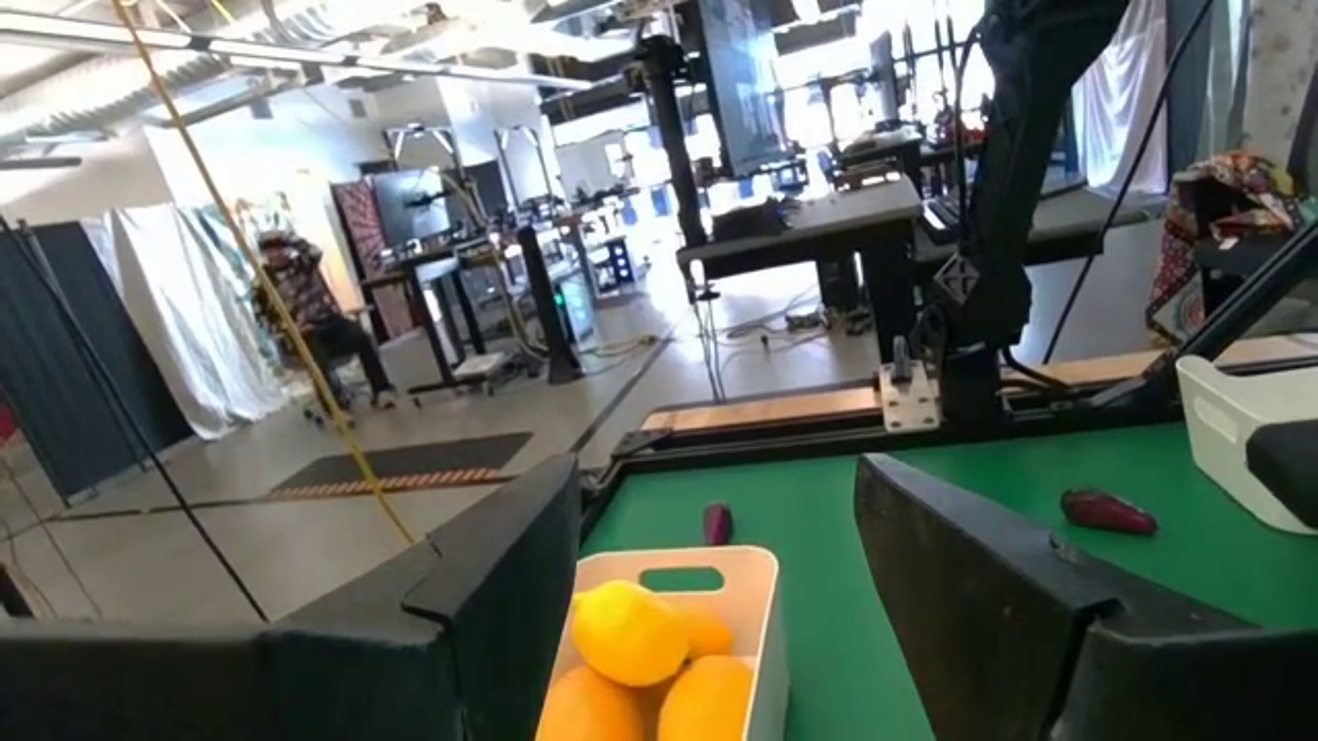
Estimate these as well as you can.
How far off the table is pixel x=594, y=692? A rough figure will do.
about 0.06 m
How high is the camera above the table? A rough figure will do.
about 0.32 m
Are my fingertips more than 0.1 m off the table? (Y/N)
Y
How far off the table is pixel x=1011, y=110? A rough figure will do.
about 0.28 m
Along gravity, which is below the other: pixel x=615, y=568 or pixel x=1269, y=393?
pixel x=1269, y=393
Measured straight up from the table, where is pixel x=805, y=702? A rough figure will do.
about 0.00 m
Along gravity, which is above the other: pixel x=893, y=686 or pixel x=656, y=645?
pixel x=656, y=645
